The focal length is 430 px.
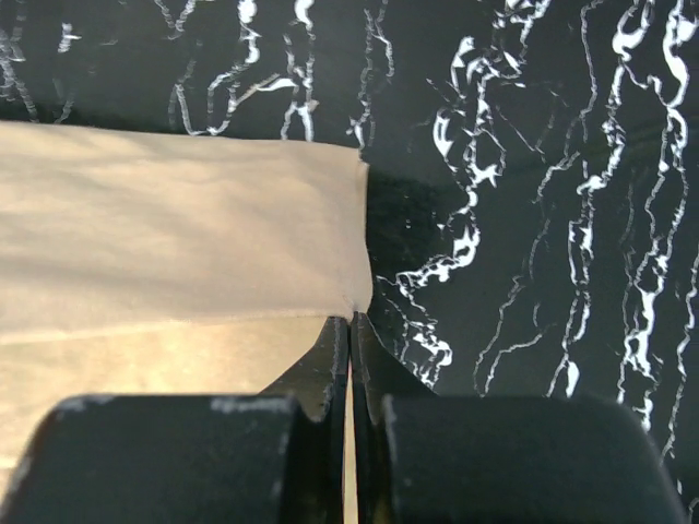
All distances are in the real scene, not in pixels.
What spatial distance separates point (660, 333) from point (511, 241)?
141 millimetres

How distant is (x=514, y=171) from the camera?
0.943 ft

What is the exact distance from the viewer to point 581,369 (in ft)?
1.007

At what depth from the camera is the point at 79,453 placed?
3.2 centimetres

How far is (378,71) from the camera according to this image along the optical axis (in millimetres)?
267

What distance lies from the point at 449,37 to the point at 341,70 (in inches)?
2.94

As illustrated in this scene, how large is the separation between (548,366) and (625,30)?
0.789ft

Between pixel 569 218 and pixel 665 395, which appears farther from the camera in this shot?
pixel 665 395

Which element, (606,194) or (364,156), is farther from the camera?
(606,194)

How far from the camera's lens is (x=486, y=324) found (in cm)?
29.2

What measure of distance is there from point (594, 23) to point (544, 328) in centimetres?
21.2

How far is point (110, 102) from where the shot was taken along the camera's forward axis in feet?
0.795

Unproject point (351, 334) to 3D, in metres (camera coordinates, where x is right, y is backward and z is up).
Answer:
(-0.001, -0.123, -0.019)

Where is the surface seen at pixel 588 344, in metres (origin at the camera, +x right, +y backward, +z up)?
(0.169, -0.306, -0.056)

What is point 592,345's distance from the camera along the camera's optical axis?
307mm

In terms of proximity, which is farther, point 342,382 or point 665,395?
point 665,395

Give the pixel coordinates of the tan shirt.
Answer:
(176, 241)

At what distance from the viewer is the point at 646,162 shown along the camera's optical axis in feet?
0.997
